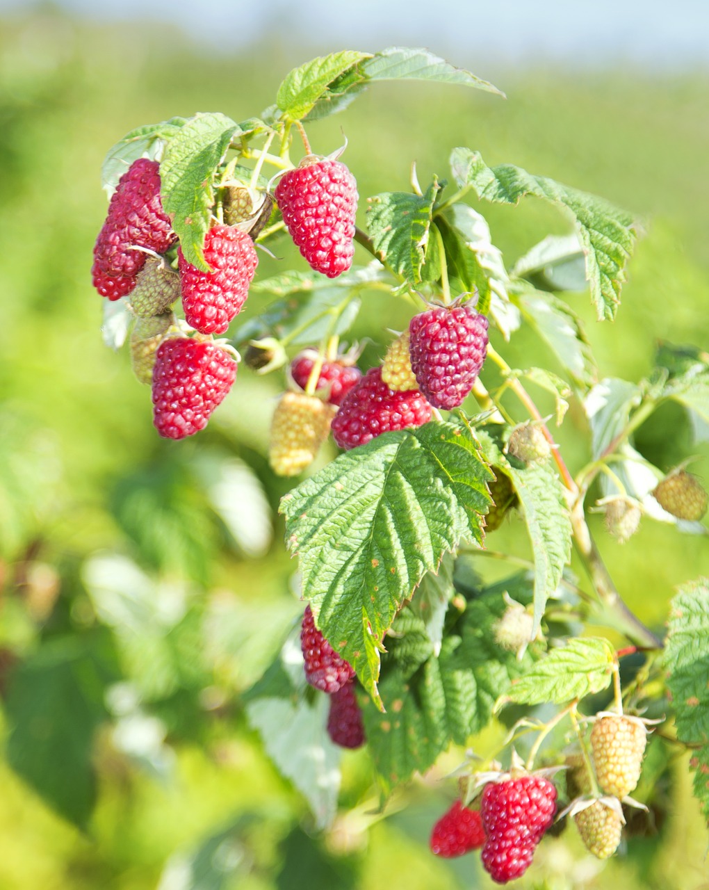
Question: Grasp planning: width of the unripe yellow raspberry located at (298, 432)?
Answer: 0.012 m.

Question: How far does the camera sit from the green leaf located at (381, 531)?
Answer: 0.249 m.

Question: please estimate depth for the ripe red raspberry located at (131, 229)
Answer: 0.246 m.

